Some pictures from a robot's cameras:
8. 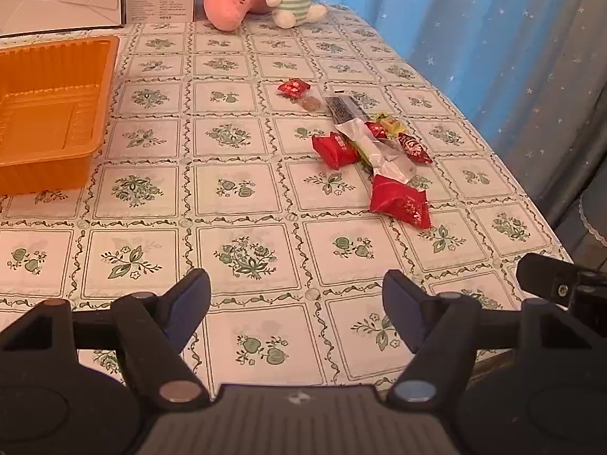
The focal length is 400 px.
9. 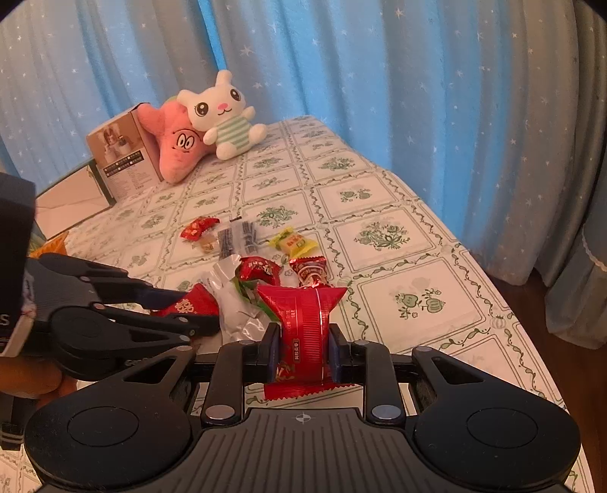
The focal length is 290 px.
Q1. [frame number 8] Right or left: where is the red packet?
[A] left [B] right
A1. B

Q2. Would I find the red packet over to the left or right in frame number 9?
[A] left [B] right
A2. A

